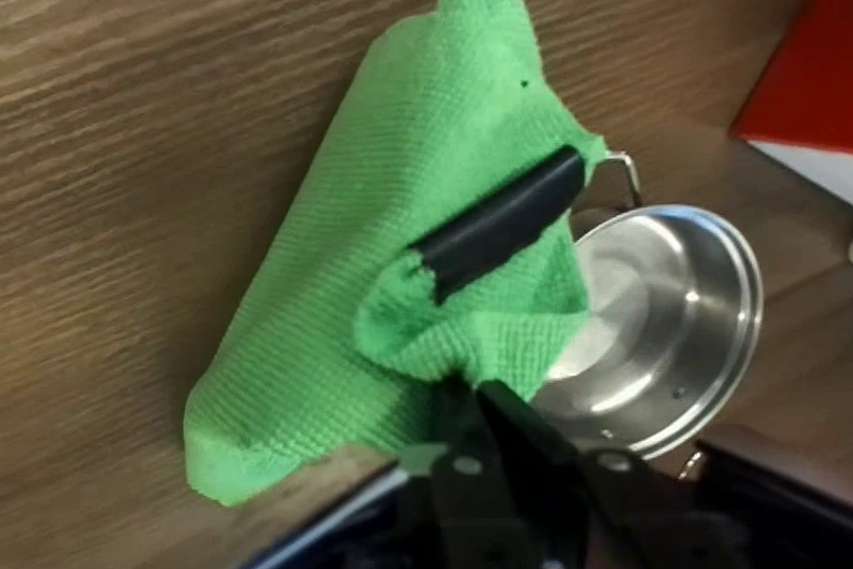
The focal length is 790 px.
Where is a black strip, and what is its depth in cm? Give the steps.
Position in the image: (500, 222)
Edge pixels: (488, 194), (523, 249)
Span in pixels = √((523 − 488)² + (249 − 194)²) = 65 px
Real span ≈ 1.4 cm
Distance = focal length × real span ÷ span in pixels = 790 × 1.4 ÷ 65 = 17.0 cm
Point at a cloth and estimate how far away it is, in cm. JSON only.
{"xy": [335, 313], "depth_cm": 17.3}
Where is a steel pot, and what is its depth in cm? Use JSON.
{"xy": [671, 325], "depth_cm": 30.0}
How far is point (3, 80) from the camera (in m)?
0.222
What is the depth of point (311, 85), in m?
0.244
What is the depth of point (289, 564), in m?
0.102
